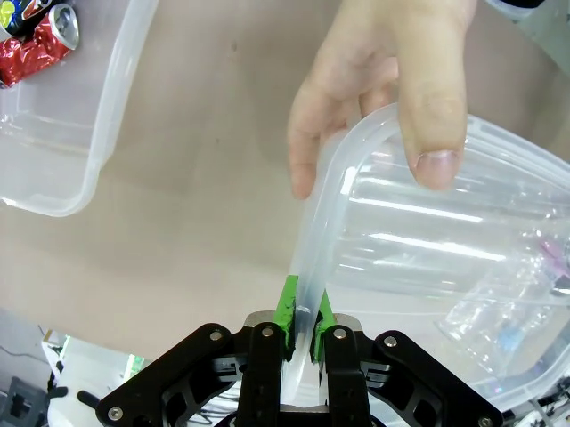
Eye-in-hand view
need distance pixel x=101, y=240 to pixel x=22, y=123
Answer in cm.
Roughly 16.9cm.

Estimate the true distance between pixel x=194, y=221 and pixel x=212, y=78. Answer in cm.
Roughly 14.8cm.

How far into the scene is pixel x=194, y=221, counting from the camera in cm?
Roughly 33.6cm.

How far back from the lens is pixel x=22, y=123 in cm?
Roughly 26.1cm.

Pixel x=212, y=78: more than 59cm from the lens or not?
No.

how far behind pixel x=266, y=118, depth-wise, is pixel x=50, y=318 in cm?
Roughly 7.7cm.

For this image, determine the depth of pixel x=169, y=163. Answer in cm.
Roughly 30.6cm.

